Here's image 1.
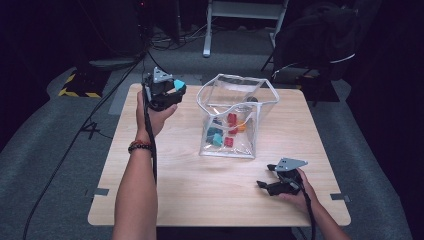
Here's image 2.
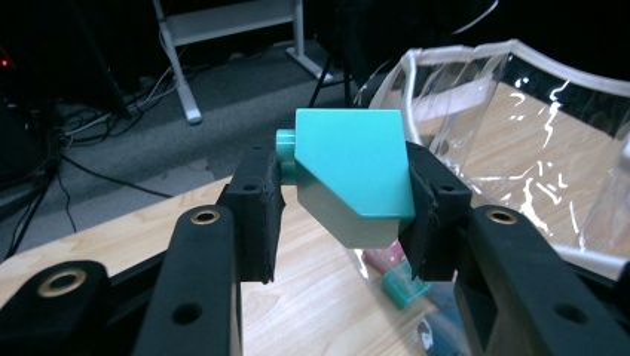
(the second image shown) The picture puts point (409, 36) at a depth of 1.066 m.
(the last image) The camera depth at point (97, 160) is 1.425 m.
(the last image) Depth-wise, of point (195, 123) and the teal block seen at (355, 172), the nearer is the teal block seen at (355, 172).
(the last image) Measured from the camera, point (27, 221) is 1.184 m away.
